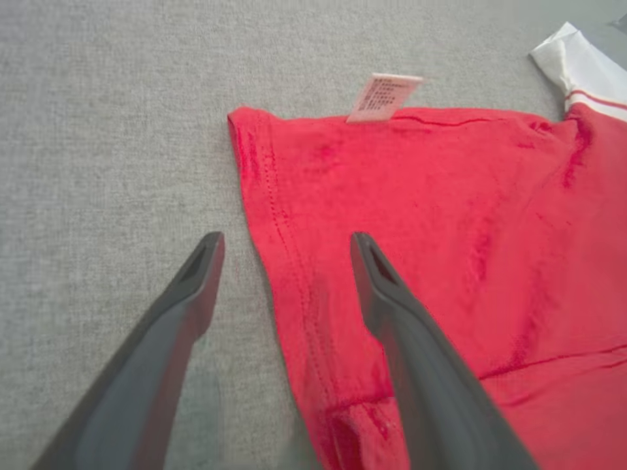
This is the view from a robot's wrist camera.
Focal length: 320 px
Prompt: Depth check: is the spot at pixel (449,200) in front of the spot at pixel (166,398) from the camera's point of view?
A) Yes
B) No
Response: B

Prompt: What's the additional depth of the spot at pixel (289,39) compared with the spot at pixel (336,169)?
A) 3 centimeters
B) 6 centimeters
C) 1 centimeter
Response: A

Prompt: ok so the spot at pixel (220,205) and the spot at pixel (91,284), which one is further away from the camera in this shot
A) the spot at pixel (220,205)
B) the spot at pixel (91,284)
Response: A

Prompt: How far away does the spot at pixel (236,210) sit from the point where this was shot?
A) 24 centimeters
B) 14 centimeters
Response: B

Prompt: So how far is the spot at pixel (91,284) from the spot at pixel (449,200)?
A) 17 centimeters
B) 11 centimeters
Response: A

